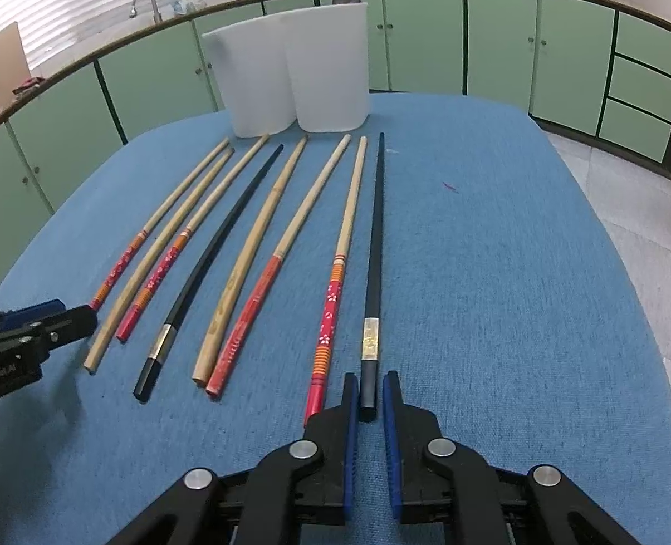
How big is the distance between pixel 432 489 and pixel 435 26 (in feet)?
6.317

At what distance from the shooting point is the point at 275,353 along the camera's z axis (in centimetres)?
14.2

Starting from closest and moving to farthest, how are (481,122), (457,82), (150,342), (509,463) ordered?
1. (509,463)
2. (150,342)
3. (481,122)
4. (457,82)

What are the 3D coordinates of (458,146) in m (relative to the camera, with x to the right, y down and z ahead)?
(0.097, -0.105, 0.254)

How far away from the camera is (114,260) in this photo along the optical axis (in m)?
0.221

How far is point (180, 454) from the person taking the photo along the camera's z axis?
11.4 centimetres

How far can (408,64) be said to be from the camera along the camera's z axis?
1.639m

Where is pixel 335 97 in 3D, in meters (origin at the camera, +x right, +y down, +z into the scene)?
(-0.003, -0.154, 0.275)

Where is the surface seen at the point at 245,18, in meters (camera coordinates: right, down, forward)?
(-0.496, -1.310, 1.365)

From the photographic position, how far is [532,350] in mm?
121

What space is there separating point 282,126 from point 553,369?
31.0 cm

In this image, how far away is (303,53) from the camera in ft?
0.806

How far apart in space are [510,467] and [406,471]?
0.054 meters

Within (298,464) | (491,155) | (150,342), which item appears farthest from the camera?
(491,155)

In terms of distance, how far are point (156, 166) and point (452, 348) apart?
0.356 meters

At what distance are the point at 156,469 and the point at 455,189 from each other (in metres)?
0.225

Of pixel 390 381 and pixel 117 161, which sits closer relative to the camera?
pixel 390 381

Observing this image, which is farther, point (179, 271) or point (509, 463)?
point (179, 271)

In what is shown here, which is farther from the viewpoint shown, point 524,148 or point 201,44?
point 201,44

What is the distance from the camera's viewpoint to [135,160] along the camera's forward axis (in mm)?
378

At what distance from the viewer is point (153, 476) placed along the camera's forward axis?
0.351ft

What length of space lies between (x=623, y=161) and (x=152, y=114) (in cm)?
219.1

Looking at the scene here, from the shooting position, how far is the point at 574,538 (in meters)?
0.035
